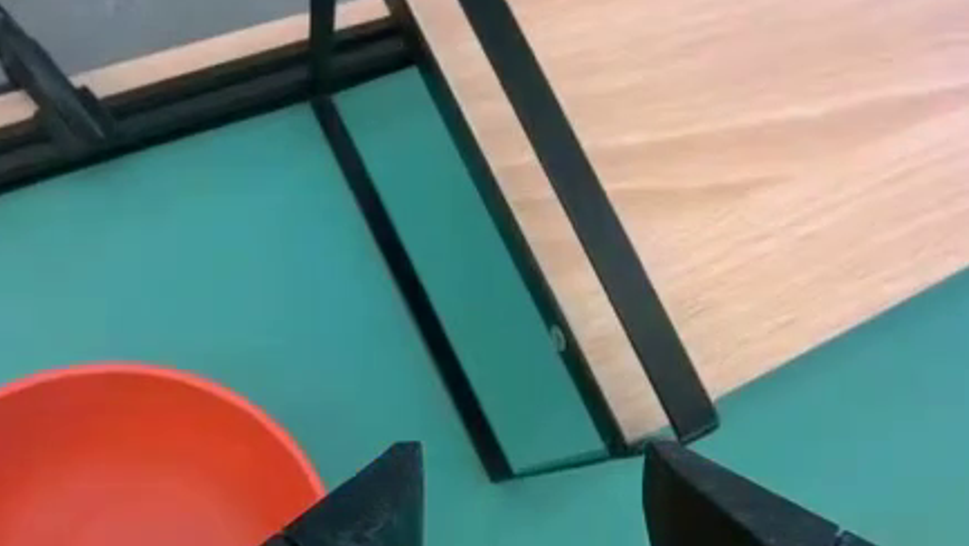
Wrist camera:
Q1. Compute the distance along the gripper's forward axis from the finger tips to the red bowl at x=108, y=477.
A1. 0.154 m along the approach axis.

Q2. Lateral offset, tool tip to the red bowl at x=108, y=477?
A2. Approximately 0.154 m to the left.

